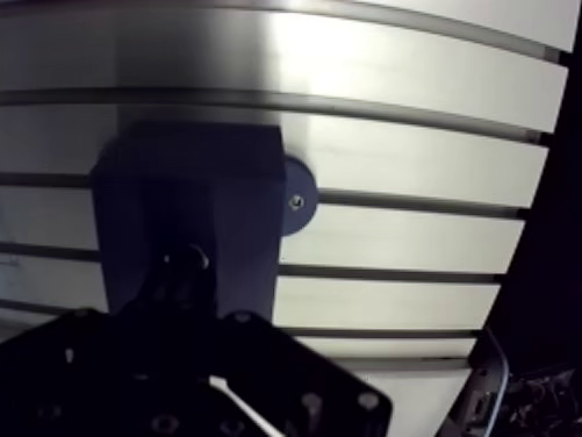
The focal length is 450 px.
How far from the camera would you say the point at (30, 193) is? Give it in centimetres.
Looks like 23.1 centimetres.
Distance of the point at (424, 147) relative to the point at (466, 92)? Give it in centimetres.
Somewhere around 3.8 centimetres.
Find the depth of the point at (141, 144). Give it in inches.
Approximately 7.3 inches.
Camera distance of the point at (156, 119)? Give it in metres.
0.216 metres.
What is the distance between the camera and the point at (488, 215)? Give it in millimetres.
The camera is 257 millimetres from the point at (488, 215).
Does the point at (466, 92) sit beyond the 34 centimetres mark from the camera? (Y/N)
N
